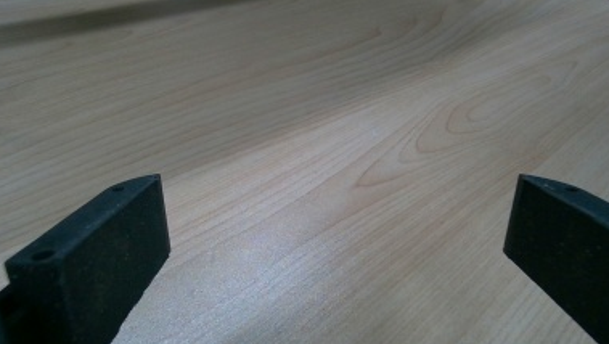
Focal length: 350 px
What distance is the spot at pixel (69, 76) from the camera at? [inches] The spot at pixel (69, 76) sits about 7.3 inches away.
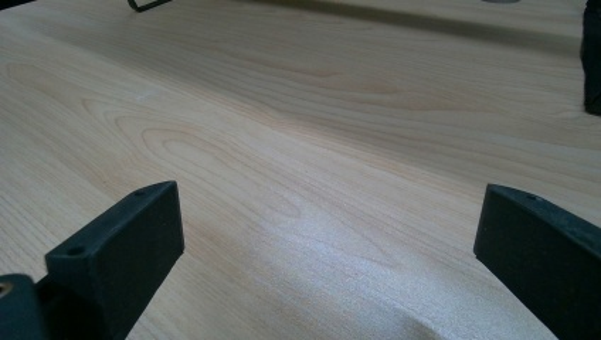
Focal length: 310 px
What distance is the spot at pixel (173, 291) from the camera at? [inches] The spot at pixel (173, 291) sits about 5.0 inches away.
